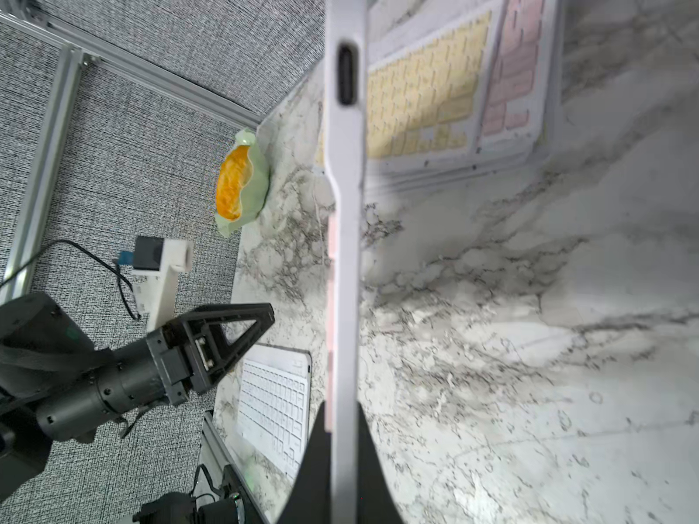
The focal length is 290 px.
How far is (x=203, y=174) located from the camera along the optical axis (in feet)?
2.540

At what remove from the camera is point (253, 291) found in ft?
2.063

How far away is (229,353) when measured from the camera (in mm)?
282

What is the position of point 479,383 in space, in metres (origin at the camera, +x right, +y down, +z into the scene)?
(0.098, 0.085, 0.226)

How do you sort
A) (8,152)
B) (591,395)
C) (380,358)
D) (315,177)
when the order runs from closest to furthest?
1. (591,395)
2. (380,358)
3. (315,177)
4. (8,152)

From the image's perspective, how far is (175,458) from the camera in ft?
2.392

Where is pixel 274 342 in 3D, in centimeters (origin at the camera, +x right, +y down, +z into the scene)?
(-13.3, 13.0, 51.2)

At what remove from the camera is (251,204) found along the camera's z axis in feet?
1.995

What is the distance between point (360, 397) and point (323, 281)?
0.504 feet

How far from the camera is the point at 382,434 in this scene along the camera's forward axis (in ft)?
0.964

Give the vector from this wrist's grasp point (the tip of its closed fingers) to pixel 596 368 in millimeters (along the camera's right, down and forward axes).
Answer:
(145, 9, 78)

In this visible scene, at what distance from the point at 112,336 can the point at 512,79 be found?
84.0 cm

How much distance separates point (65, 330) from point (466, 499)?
0.338m

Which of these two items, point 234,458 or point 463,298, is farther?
point 234,458

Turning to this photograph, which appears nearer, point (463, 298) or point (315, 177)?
point (463, 298)

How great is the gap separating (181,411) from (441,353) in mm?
750

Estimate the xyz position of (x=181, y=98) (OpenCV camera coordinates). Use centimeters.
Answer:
(-42.9, -39.0, 72.7)

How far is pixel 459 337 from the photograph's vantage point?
0.244m

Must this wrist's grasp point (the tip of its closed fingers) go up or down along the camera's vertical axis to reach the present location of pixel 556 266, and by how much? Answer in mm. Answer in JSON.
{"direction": "up", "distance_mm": 46}

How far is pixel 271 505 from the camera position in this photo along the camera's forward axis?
17.36 inches

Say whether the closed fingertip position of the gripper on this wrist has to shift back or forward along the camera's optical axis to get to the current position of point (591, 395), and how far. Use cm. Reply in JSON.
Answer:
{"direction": "forward", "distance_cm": 7.9}

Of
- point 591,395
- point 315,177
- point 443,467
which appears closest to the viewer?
point 591,395

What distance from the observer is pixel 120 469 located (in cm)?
66.2

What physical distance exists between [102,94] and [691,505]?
3.252 ft

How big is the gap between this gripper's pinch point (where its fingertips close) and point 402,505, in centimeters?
23.1

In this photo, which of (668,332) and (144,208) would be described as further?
(144,208)

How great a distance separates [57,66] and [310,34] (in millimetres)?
542
